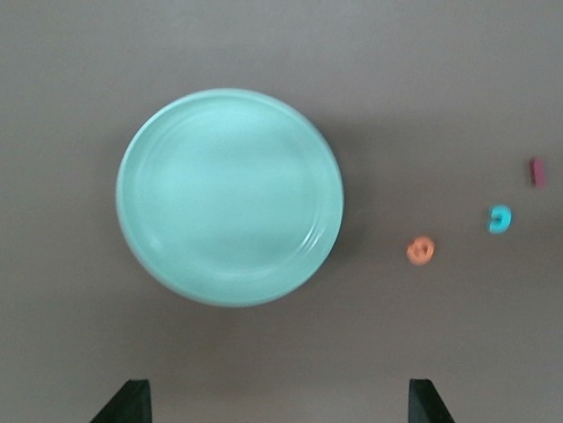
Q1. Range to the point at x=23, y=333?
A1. Seen from the camera, the point at x=23, y=333 lies at a depth of 0.454 m.

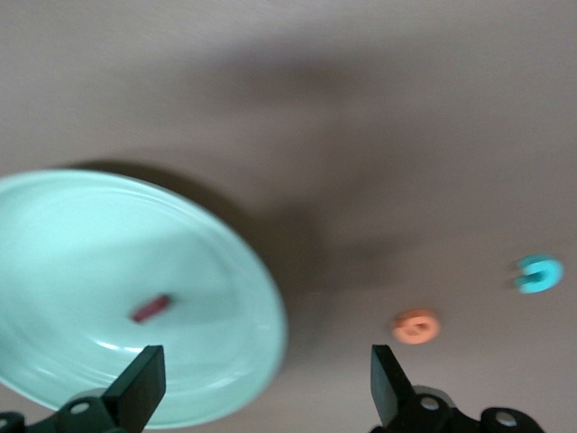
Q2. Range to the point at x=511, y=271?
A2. Seen from the camera, the point at x=511, y=271 lies at a depth of 0.220 m.

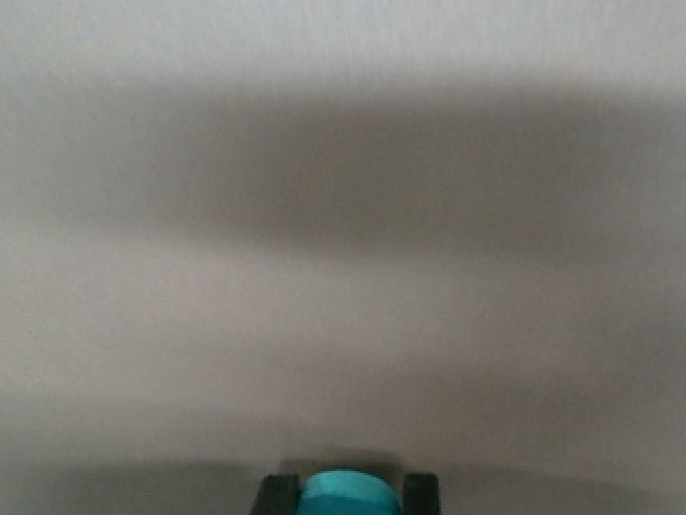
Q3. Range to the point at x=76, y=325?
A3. Seen from the camera, the point at x=76, y=325 lies at a depth of 0.159 m.

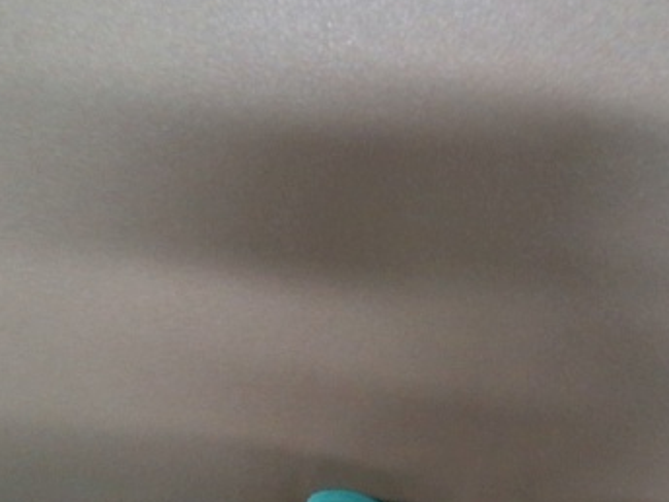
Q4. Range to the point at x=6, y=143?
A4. Seen from the camera, the point at x=6, y=143 lies at a depth of 0.140 m.

